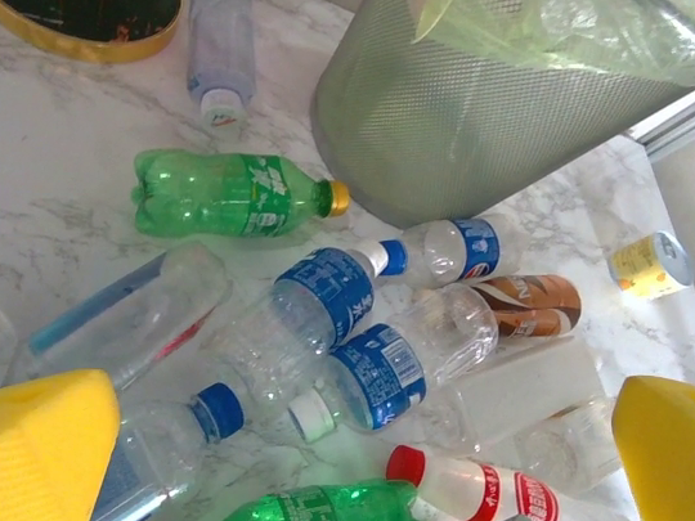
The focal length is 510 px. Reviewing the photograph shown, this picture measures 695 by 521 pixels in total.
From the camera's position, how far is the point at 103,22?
0.392 metres

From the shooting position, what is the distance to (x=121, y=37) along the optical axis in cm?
39.4

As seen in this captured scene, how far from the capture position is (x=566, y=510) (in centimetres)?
38.0

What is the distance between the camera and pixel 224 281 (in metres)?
0.323

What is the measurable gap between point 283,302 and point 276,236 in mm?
73

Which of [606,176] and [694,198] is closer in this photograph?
[606,176]

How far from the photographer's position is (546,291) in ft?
1.501

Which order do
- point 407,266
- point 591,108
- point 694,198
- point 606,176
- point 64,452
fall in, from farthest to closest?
1. point 694,198
2. point 606,176
3. point 407,266
4. point 591,108
5. point 64,452

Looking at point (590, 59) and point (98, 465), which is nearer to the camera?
point (98, 465)

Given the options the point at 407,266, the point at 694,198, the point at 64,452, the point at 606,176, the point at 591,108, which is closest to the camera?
the point at 64,452

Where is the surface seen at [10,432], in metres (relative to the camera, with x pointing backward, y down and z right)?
(-0.071, 0.024, -0.047)

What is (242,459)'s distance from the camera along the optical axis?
13.24 inches

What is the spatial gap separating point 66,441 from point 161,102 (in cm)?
38.2

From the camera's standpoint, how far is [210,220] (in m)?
0.346

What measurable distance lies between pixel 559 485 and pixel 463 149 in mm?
278

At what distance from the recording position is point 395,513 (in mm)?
316

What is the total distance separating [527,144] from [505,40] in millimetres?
94

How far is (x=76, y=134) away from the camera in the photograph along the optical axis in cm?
36.8

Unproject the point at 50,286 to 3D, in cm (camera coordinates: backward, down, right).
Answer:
(-32.2, 1.6, -18.8)

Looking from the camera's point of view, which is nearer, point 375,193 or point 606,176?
point 375,193

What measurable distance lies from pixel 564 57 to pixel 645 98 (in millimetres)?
80

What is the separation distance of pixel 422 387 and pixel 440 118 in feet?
0.627

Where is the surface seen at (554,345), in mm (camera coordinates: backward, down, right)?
(-455, 77, 188)
